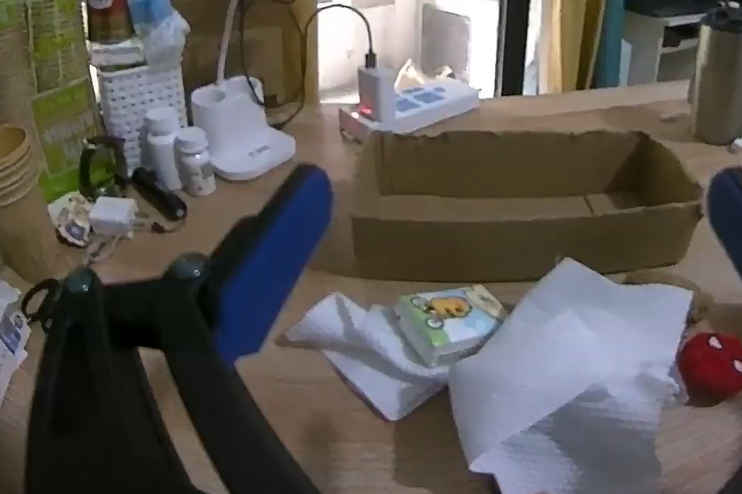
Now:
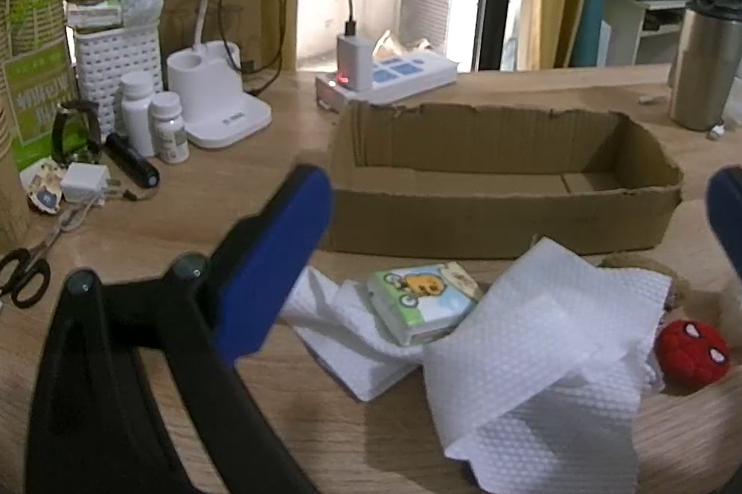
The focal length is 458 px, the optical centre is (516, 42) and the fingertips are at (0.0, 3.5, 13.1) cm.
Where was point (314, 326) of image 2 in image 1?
[342, 349]
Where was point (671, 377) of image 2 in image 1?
[695, 389]
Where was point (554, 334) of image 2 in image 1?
[577, 350]
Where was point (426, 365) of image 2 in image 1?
[452, 384]
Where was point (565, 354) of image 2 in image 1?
[589, 369]
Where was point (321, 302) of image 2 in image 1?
[348, 326]
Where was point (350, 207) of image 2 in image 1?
[376, 233]
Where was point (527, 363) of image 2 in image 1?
[551, 379]
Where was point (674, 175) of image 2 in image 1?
[694, 191]
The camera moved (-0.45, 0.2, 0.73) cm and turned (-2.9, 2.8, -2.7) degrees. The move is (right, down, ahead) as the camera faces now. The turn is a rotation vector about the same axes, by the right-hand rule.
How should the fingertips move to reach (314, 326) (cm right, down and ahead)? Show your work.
Same point in image 1: (342, 349)
Lens distortion: too large to triangulate
Estimated depth ≈ 21.4 cm
Right of the camera ≈ -12.0 cm
Down from the camera ≈ 16.9 cm
Offset = (right, down, depth) − fingertips = (-12.0, 16.9, 21.4) − (0.0, 3.5, 13.1) = (-12.0, 13.4, 8.3) cm
Between the fingers? no
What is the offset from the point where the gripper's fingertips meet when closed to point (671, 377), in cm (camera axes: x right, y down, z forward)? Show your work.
Same point in image 1: (695, 389)
Lens distortion: too large to triangulate
Estimated depth ≈ 20.3 cm
Right of the camera ≈ 9.1 cm
Down from the camera ≈ 19.7 cm
Offset = (right, down, depth) − fingertips = (9.1, 19.7, 20.3) − (0.0, 3.5, 13.1) = (9.1, 16.2, 7.2) cm
Between the fingers? no
